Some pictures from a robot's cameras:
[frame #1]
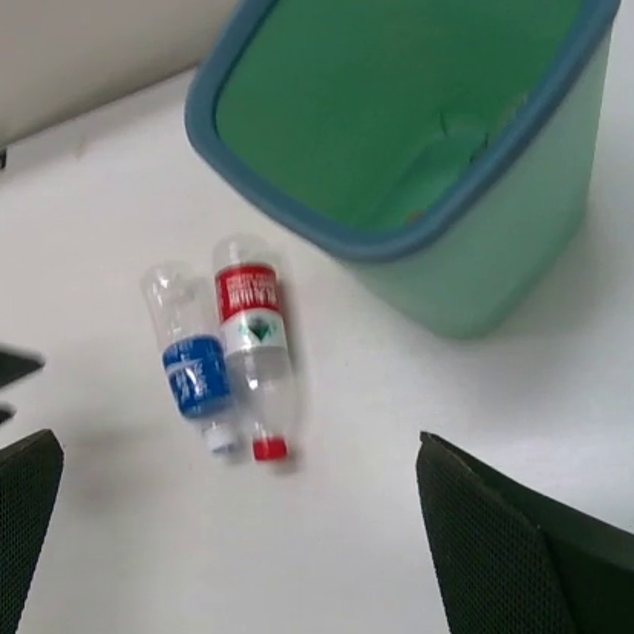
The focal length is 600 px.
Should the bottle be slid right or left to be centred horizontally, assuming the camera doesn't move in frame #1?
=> right
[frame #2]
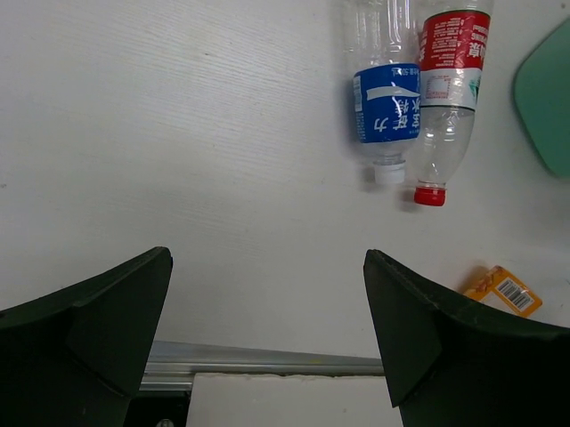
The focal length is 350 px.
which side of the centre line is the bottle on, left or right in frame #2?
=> right
